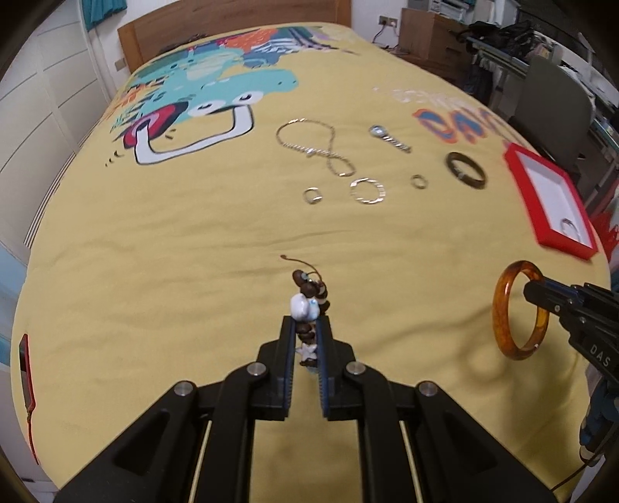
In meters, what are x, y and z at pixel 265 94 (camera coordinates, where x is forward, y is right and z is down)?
(0.405, -0.087, -0.349)

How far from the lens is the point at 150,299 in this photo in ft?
0.690

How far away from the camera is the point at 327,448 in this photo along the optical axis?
148 millimetres

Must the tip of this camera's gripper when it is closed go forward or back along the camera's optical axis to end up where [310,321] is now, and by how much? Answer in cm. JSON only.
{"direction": "back", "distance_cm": 1.8}

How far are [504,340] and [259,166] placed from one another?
0.315 m

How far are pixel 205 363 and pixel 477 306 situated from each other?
263 millimetres

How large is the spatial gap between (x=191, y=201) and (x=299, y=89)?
0.359 metres

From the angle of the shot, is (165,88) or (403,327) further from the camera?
(165,88)

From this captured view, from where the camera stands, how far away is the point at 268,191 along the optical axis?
267mm

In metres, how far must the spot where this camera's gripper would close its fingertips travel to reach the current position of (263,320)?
0.081

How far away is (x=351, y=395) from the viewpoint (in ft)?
0.221

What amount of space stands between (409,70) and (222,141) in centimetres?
75.1

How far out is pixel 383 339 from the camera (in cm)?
18.6

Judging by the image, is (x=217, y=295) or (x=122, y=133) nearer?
(x=217, y=295)

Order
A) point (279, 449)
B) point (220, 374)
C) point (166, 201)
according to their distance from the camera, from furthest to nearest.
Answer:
1. point (166, 201)
2. point (220, 374)
3. point (279, 449)

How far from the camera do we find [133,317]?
201 mm

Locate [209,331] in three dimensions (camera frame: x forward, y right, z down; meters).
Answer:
(0.197, -0.088, 0.063)

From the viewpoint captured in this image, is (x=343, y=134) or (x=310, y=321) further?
(x=343, y=134)

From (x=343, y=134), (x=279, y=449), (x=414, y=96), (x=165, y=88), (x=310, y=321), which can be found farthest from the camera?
(x=165, y=88)

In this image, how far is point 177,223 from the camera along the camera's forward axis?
0.831ft

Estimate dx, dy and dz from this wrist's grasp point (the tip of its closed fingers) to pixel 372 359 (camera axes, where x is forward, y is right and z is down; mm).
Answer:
(49, 55, 46)

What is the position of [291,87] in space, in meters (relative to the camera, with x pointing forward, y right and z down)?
(0.427, -0.034, -0.386)

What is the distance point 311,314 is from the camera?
4.39 inches

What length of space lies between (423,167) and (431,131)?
123 mm

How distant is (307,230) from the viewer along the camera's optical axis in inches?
9.45

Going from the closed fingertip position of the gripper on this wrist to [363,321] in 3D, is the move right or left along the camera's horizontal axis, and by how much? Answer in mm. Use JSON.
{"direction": "right", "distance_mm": 49}

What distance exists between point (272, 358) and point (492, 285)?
0.241 m
